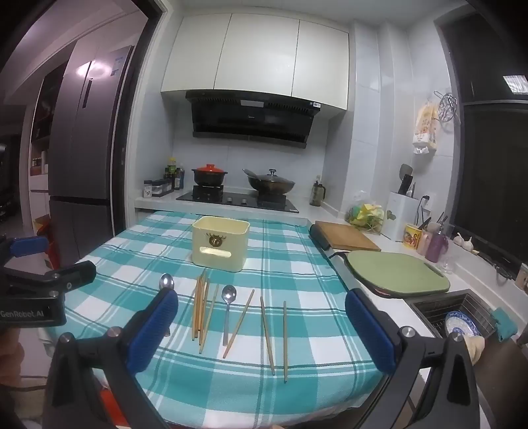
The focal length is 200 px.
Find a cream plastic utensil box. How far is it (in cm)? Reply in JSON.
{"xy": [218, 239], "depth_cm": 55.9}
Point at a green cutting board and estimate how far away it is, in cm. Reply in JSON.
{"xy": [395, 274], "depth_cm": 50.5}
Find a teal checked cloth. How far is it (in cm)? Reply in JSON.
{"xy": [193, 389], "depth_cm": 22.5}
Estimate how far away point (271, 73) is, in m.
1.01
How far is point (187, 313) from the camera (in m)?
0.39
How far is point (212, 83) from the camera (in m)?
1.02
